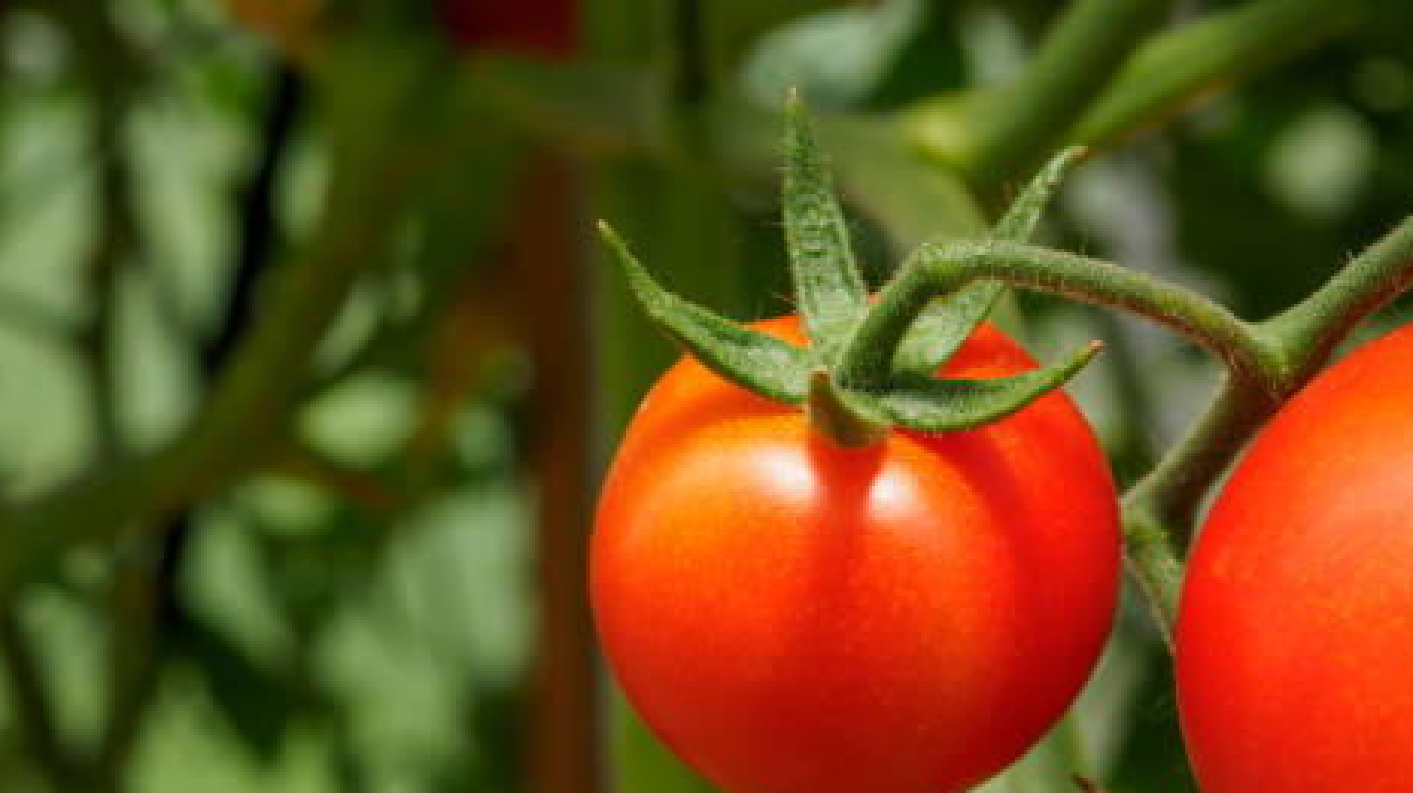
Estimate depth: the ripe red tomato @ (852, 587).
It's 9.6 in away.
